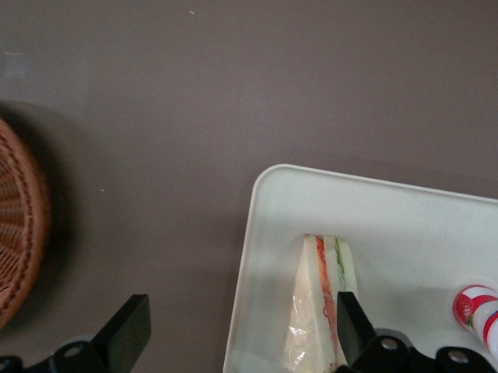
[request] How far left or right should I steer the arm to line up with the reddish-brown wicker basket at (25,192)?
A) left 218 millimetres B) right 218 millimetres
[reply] A) left 218 millimetres
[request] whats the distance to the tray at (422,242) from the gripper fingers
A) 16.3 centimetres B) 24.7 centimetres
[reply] B) 24.7 centimetres
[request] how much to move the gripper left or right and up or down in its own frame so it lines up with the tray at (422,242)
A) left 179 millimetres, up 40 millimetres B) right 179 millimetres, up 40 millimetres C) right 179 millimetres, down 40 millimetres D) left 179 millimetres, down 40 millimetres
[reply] C) right 179 millimetres, down 40 millimetres
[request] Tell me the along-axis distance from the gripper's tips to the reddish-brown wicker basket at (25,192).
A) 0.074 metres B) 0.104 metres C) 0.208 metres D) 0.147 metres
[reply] D) 0.147 metres
